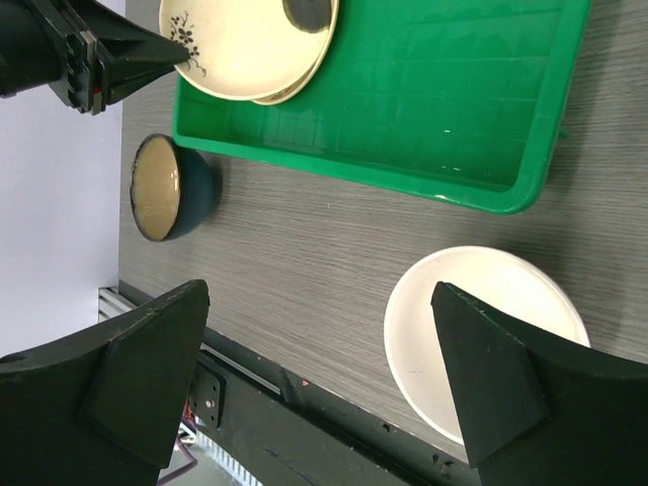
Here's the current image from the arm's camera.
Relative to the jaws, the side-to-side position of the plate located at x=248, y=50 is 6.9 cm left.
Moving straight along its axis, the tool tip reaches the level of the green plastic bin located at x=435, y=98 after 18.6 cm.
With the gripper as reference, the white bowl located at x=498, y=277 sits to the right.
